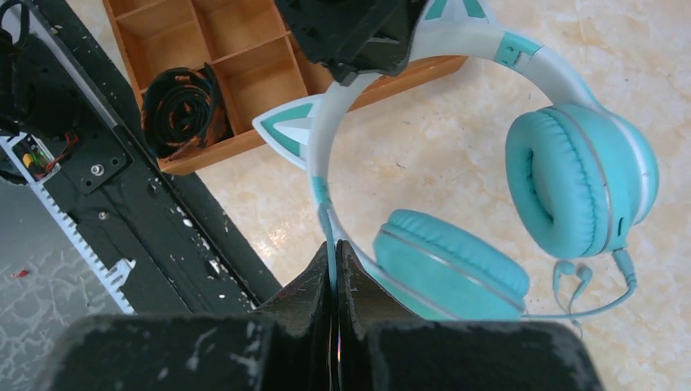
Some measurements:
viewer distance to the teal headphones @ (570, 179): 0.17 m.
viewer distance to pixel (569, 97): 0.20 m.
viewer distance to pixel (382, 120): 0.41 m.
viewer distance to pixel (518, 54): 0.22 m.
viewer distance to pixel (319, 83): 0.41 m.
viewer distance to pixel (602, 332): 0.39 m.
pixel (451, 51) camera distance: 0.23 m.
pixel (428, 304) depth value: 0.18 m.
